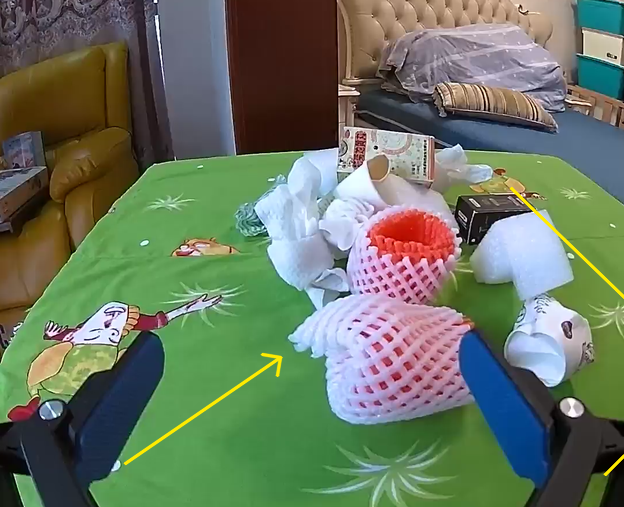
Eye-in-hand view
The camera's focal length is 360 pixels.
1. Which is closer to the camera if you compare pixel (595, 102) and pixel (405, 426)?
Pixel (405, 426).
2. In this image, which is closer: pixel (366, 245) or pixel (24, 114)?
Pixel (366, 245).
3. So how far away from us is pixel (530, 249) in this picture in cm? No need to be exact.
~22 cm.
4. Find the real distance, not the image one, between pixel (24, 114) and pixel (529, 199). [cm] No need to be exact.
~179 cm.
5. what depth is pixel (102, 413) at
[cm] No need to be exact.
~7 cm.
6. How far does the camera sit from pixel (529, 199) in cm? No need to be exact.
~43 cm.
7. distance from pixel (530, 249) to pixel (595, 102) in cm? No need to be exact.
~359 cm.
